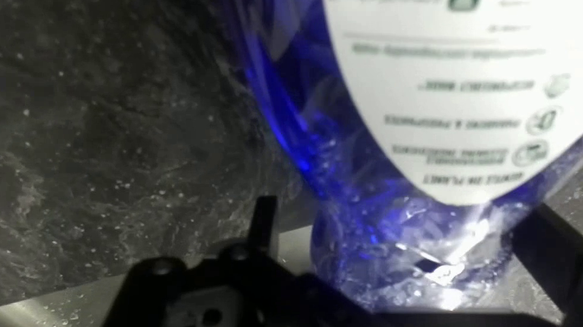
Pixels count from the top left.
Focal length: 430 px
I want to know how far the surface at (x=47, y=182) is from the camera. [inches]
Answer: The camera is 6.7 in from the surface at (x=47, y=182).
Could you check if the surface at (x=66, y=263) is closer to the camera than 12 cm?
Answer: No.
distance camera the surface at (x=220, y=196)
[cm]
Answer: Roughly 18.7 cm.
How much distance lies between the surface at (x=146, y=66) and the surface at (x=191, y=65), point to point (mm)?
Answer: About 14 mm.
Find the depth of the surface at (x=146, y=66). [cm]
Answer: Roughly 14.3 cm from the viewpoint.
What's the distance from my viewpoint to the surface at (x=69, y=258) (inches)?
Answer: The depth is 7.9 in.
